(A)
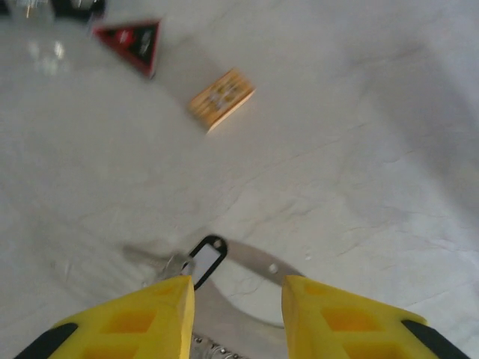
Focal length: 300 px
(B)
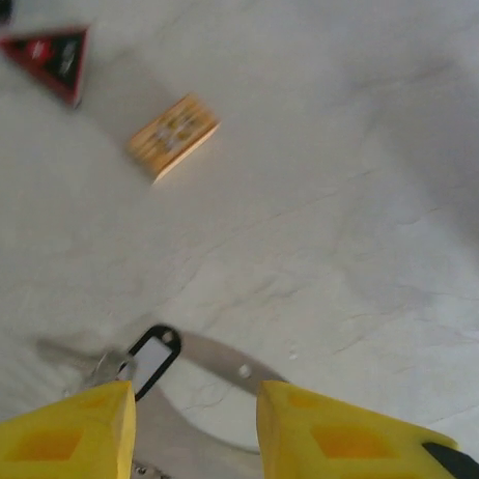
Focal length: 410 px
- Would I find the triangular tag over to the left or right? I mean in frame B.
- left
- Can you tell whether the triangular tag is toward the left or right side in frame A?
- left
